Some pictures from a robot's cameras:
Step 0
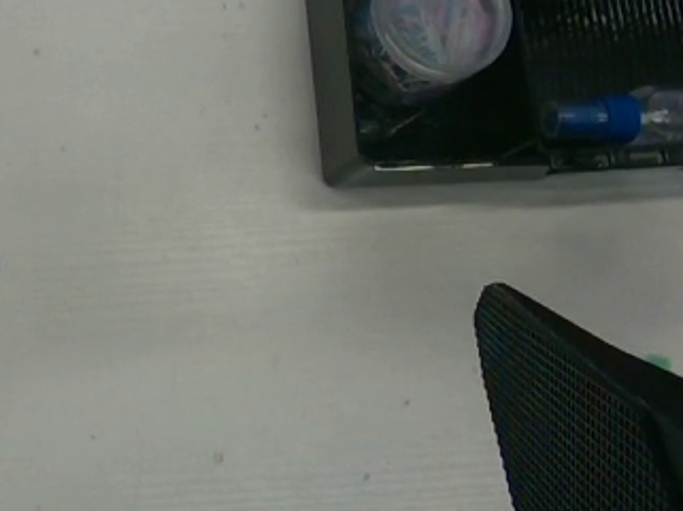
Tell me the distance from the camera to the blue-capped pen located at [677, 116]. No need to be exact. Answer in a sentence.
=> The camera sees the blue-capped pen located at [677, 116] at a depth of 0.40 m.
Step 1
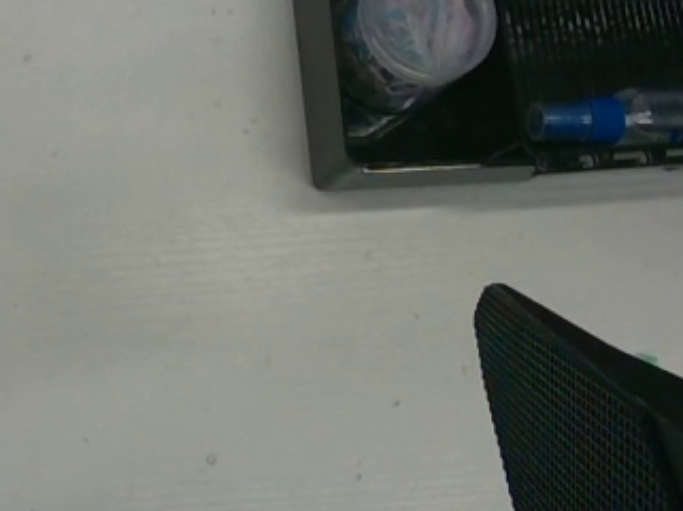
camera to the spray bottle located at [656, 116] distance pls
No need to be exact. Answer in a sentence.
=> In this image, the depth of the spray bottle located at [656, 116] is roughly 0.40 m.
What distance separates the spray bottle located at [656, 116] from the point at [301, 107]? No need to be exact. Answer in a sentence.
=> Taking depth into account, the spray bottle located at [656, 116] and the point at [301, 107] are 0.17 m apart.
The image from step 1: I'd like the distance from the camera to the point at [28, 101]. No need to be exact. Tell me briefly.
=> The point at [28, 101] sits 0.35 m from the camera.
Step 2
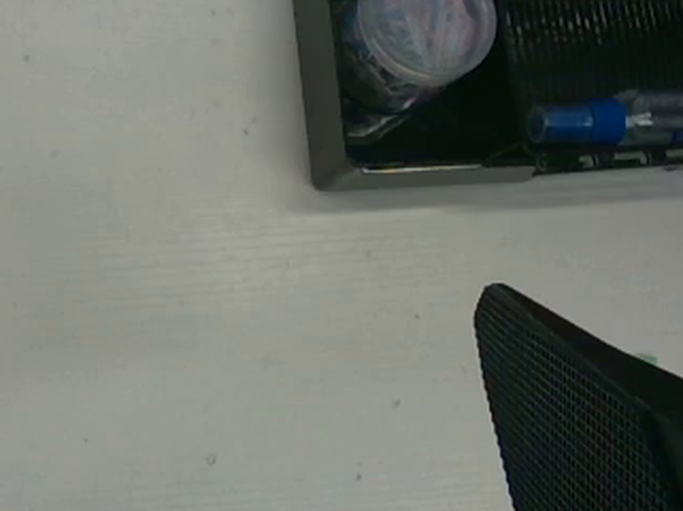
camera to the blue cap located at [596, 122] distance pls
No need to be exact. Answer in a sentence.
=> The distance between the lens and the blue cap located at [596, 122] is 0.39 m.
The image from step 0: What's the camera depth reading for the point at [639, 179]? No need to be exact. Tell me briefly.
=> The camera depth at the point at [639, 179] is 0.43 m.
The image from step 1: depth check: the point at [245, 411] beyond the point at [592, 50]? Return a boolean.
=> False
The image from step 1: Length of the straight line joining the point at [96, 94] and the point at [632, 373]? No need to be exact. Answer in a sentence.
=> Measured point to point, the point at [96, 94] and the point at [632, 373] are 0.30 m apart.
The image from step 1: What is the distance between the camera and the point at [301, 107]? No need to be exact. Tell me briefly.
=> The camera depth at the point at [301, 107] is 0.38 m.
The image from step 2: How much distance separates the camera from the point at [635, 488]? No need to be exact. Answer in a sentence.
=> From the look of it, the point at [635, 488] is 0.09 m from the camera.
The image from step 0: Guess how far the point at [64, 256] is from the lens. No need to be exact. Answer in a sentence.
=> The point at [64, 256] has a depth from the camera of 0.34 m.
